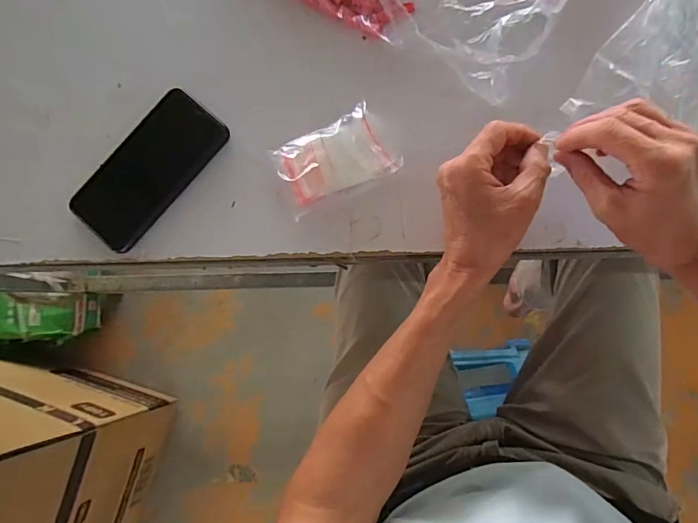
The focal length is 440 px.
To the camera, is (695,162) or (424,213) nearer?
(695,162)

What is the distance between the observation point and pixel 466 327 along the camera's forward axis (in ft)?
3.69

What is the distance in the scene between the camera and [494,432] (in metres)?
0.46

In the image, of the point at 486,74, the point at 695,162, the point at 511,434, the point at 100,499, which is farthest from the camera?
the point at 100,499

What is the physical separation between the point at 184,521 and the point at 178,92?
1297 millimetres

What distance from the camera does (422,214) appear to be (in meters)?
0.41

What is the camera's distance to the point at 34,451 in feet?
2.89

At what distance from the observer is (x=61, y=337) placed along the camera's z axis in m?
1.29

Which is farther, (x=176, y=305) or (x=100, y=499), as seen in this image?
(x=176, y=305)

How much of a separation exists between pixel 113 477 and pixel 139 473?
0.320 feet

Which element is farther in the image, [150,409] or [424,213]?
[150,409]

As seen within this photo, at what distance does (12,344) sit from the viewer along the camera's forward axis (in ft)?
4.64

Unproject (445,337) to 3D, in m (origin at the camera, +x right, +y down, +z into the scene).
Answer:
(0.080, 0.061, 0.347)

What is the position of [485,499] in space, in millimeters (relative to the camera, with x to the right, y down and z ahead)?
(112, 194, 343)

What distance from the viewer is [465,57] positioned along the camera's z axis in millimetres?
389

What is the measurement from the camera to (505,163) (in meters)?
0.36

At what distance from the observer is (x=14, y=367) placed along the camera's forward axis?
126.2 cm

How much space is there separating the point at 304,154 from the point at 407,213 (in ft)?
0.37

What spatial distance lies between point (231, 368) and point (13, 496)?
1.804ft

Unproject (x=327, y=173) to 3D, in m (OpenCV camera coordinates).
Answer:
(-0.016, -0.082, 0.421)

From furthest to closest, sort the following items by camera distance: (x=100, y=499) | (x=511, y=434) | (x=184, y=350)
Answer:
(x=184, y=350)
(x=100, y=499)
(x=511, y=434)

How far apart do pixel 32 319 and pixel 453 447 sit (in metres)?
1.19

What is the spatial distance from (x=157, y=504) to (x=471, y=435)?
1157mm
